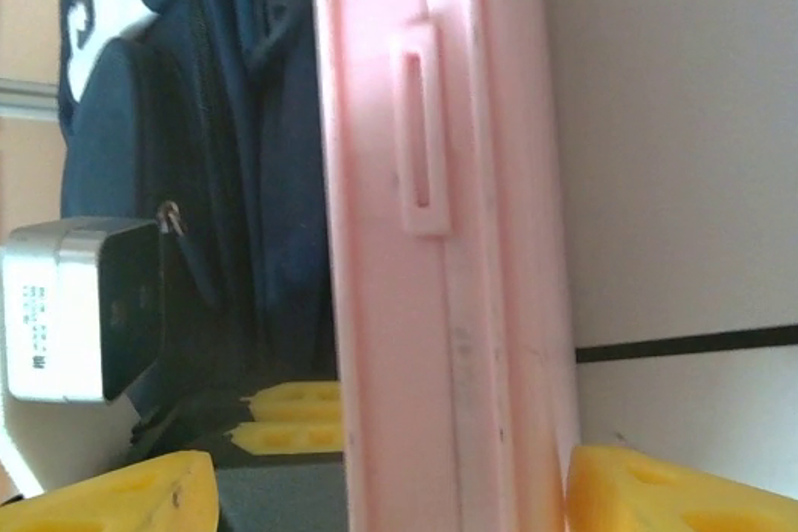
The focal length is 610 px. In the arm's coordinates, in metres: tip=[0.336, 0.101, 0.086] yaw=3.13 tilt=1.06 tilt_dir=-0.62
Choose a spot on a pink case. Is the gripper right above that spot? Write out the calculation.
Pink case: pixel (457, 356)
Where the gripper would land: (665, 416)
Offset right in the picture: about 0.018 m, ignoring height (the point only appears left of the landing spot because of the viewpoint)
Offset up in the picture: about 0.020 m
Picture right, in the arm's axes = (cos(yaw), sin(yaw)) = (cos(3.13), sin(3.13)) = (-1.000, 0.012)
Picture up, in the arm's axes = (-sin(yaw), cos(yaw)) = (-0.012, -1.000)
Move = offset right * picture right + offset up * picture up = 0.018 * (-1.000, 0.012) + 0.020 * (-0.012, -1.000) = (-0.018, -0.020) m
Goal = tip + move = (0.336, 0.101) + (-0.018, -0.020) = (0.318, 0.081) m
Length of the move = sqrt((-0.018)^2 + (-0.020)^2) = 0.027 m
Lined up (within 0.02 m)? 0.027 >= 0.02, so no
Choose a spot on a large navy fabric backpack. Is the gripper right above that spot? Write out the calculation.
Large navy fabric backpack: pixel (188, 104)
Where the gripper would land: (665, 416)
Offset right in the picture: about -0.145 m
Offset up in the picture: about 0.100 m
Picture right, in the arm's axes = (cos(yaw), sin(yaw)) = (cos(3.13), sin(3.13)) = (-1.000, 0.012)
Picture up, in the arm's axes = (-sin(yaw), cos(yaw)) = (-0.012, -1.000)
Move = offset right * picture right + offset up * picture up = -0.145 * (-1.000, 0.012) + 0.100 * (-0.012, -1.000) = (0.144, -0.102) m
Goal = tip + move = (0.336, 0.101) + (0.144, -0.102) = (0.480, -0.001) m
Length of the move = sqrt(0.144^2 + (-0.102)^2) = 0.176 m
Lined up (within 0.02 m)? 0.176 >= 0.02, so no
